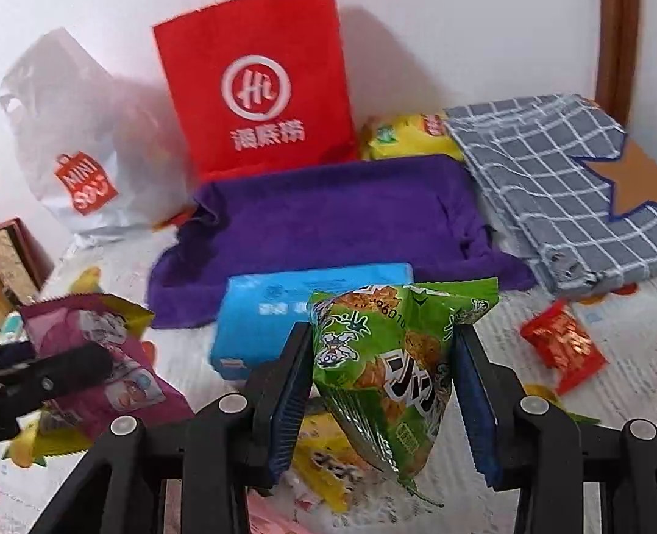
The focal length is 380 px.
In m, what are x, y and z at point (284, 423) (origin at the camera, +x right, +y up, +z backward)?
(-0.011, -0.036, -0.081)

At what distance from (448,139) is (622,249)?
0.282 m

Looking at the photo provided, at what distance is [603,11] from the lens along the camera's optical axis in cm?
39.3

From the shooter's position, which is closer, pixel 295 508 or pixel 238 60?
pixel 295 508

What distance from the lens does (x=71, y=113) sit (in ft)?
1.174

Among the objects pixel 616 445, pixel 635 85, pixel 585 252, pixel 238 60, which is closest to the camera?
pixel 616 445

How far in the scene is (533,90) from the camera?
1.704ft

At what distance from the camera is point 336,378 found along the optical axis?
8.8 cm

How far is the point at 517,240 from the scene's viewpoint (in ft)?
1.106

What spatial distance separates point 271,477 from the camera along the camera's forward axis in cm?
6.8

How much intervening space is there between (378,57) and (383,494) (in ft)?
1.790

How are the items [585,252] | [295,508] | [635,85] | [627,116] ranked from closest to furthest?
[295,508]
[585,252]
[635,85]
[627,116]

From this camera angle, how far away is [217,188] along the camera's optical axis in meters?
0.500

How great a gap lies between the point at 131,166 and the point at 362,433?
474 mm

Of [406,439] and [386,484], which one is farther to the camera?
[386,484]

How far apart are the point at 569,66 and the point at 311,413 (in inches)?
26.00

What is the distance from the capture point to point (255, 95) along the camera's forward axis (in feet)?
1.380

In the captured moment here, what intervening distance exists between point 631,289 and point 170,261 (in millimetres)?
482

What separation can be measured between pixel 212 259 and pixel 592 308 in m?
0.410

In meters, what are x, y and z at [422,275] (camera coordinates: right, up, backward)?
(0.080, -0.008, -0.316)

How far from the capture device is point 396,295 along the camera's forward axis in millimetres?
104

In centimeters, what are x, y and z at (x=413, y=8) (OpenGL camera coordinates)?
(11.3, 37.7, -44.4)

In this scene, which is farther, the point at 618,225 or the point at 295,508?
the point at 618,225
